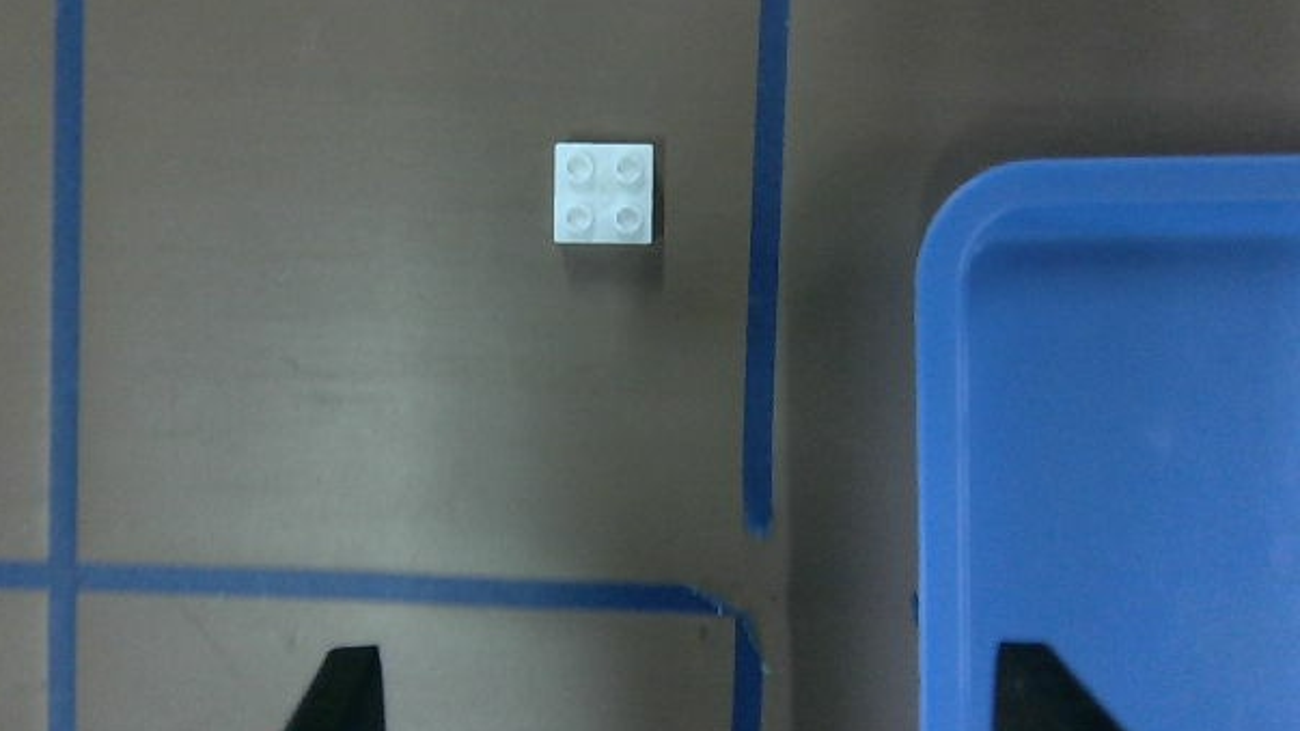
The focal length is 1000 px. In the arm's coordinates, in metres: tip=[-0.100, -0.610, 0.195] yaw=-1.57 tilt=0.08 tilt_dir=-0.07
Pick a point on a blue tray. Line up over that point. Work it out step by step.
Blue tray: pixel (1111, 302)
Going straight down, the gripper lands at: (653, 443)
Error right in the image: about 0.158 m
Error up in the image: about 0.045 m
Image right, in the arm's axes = (cos(yaw), sin(yaw)) = (cos(-1.57), sin(-1.57)) = (0.001, -1.000)
Image up, in the arm's axes = (-sin(yaw), cos(yaw)) = (1.000, 0.001)
Move = error right * image right + error up * image up = 0.158 * (0.001, -1.000) + 0.045 * (1.000, 0.001) = (0.045, -0.158) m
Goal = tip + move = (-0.100, -0.610) + (0.045, -0.158) = (-0.055, -0.768) m
Distance to move = sqrt(0.045^2 + (-0.158)^2) = 0.164 m
Already lined up (within 0.02 m)? 0.164 >= 0.02, so no
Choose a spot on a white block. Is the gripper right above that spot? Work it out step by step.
White block: pixel (602, 182)
Going straight down, the gripper lands at: (653, 443)
Error right in the image: about -0.016 m
Error up in the image: about 0.089 m
Image right, in the arm's axes = (cos(yaw), sin(yaw)) = (cos(-1.57), sin(-1.57)) = (0.001, -1.000)
Image up, in the arm's axes = (-sin(yaw), cos(yaw)) = (1.000, 0.001)
Move = error right * image right + error up * image up = -0.016 * (0.001, -1.000) + 0.089 * (1.000, 0.001) = (0.089, 0.016) m
Goal = tip + move = (-0.100, -0.610) + (0.089, 0.016) = (-0.011, -0.594) m
Distance to move = sqrt(0.089^2 + 0.016^2) = 0.090 m
Lined up (within 0.02 m)? 0.090 >= 0.02, so no
